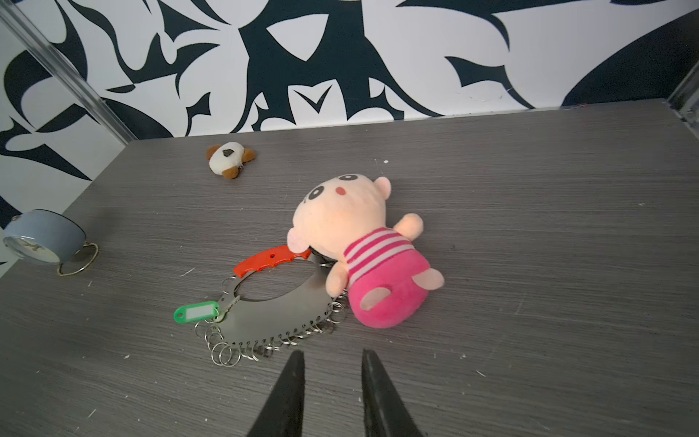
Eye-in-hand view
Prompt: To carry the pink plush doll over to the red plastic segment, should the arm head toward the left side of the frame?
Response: Yes

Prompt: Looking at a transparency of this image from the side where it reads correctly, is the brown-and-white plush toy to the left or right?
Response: Left

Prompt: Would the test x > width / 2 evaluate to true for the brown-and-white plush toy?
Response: No

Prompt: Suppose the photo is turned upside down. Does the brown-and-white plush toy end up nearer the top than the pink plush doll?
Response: No

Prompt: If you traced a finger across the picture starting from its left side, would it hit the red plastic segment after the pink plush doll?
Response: No

